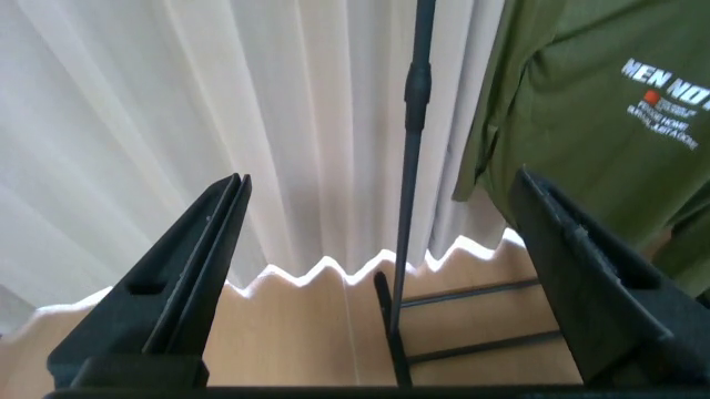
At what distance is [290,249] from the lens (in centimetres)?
109.3

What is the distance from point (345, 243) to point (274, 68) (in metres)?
0.609

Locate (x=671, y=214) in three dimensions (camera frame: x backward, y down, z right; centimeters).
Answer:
(-48.9, 1.9, 43.5)

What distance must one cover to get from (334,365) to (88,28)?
0.962 meters

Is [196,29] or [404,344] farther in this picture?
[404,344]

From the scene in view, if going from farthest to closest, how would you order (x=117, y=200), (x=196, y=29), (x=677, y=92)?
(x=117, y=200) > (x=196, y=29) > (x=677, y=92)

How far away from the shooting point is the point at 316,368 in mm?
1049

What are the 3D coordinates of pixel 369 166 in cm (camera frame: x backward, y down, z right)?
(-89.7, -8.3, 4.6)

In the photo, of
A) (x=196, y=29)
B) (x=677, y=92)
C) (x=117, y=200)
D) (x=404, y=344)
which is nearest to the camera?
(x=677, y=92)

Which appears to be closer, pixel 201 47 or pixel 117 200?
pixel 201 47

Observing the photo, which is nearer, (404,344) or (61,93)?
(61,93)

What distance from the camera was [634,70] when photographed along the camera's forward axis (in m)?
0.478

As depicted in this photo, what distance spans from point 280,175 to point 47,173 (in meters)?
0.479

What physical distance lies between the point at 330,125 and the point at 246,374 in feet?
2.503

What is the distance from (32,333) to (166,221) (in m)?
0.740

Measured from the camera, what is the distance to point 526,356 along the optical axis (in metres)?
1.024

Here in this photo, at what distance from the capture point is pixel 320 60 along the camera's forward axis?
68.2 cm

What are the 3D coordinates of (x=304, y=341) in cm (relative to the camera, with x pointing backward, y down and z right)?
(-110.3, 43.0, -14.1)

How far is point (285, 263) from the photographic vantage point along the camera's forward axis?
1.177 meters

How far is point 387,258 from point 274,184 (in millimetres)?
547

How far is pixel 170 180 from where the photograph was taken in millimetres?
806

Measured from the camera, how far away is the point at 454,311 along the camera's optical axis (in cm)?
112.4

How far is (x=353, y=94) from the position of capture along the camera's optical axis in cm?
70.5
